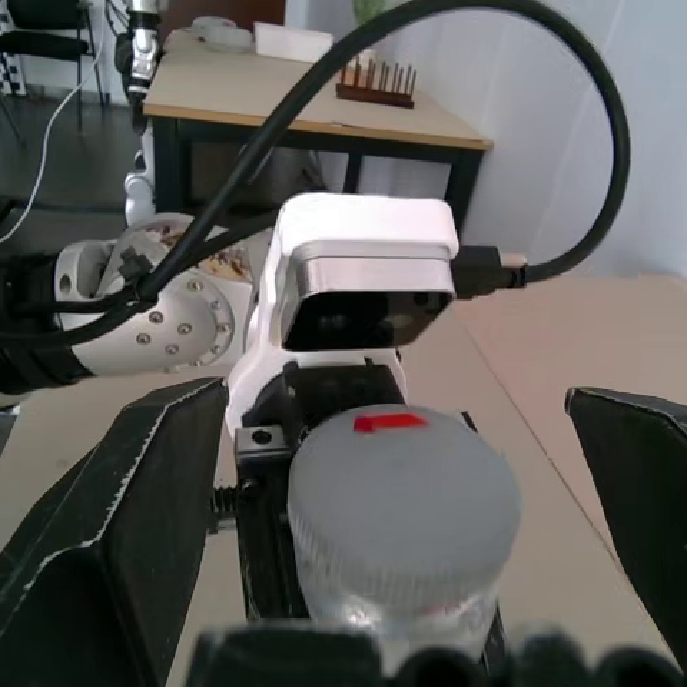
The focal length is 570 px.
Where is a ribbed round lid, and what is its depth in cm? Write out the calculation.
Location: (402, 504)
Endpoints: (292, 468), (513, 542)
Apparent span = √((513 − 292)² + (542 − 468)²) = 233 px
Physical span ≈ 4.5 cm
Distance from the camera = focal length × physical span / apparent span = 570 × 4.5 / 233 = 11.0 cm
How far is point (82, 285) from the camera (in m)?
0.234
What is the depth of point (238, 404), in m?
0.186
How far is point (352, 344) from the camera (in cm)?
16.7
